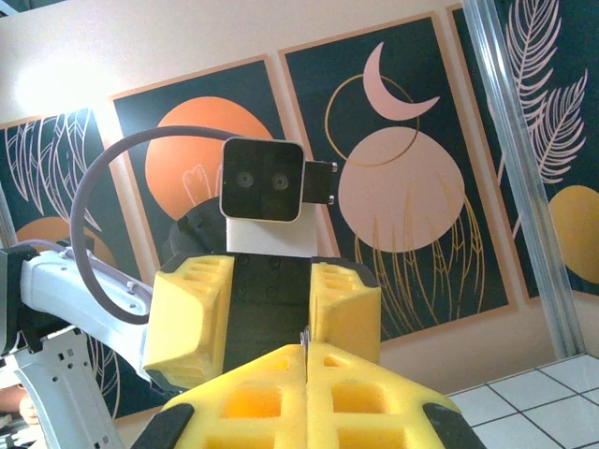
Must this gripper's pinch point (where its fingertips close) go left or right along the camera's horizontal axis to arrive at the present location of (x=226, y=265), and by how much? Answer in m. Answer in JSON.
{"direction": "left", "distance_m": 0.033}

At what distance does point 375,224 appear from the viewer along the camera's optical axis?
748 mm

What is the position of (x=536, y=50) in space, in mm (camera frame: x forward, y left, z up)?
(642, -417, 312)

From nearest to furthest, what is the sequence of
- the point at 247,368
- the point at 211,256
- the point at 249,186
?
1. the point at 247,368
2. the point at 211,256
3. the point at 249,186

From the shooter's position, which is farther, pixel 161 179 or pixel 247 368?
pixel 161 179

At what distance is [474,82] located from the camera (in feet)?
2.451

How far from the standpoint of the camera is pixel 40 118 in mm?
720

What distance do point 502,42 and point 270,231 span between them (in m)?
0.752

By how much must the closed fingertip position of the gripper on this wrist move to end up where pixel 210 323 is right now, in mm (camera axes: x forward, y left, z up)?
(17, 29, 6)

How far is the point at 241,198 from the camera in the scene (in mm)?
191

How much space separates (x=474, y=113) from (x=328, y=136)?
0.305 m

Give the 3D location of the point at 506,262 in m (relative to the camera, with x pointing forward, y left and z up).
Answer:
(0.753, -0.426, -0.070)

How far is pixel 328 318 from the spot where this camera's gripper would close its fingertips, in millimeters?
20

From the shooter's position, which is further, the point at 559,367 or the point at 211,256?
the point at 559,367

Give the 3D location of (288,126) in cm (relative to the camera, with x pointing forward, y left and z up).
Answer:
(73.7, 2.1, 20.3)

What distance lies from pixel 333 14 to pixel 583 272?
689mm

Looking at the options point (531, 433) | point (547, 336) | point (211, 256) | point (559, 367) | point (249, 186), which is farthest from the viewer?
point (547, 336)

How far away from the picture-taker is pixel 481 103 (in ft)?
2.454

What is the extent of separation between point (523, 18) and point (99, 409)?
884 millimetres

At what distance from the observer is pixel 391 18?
740mm

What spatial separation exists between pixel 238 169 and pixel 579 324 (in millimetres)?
820

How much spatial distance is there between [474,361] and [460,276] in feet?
0.578

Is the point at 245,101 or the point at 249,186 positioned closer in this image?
the point at 249,186

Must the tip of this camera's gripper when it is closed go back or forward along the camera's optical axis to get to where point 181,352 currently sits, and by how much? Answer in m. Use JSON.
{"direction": "forward", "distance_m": 0.018}

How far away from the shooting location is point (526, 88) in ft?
2.265

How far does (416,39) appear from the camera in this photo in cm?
74.3

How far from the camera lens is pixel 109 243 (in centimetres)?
72.7
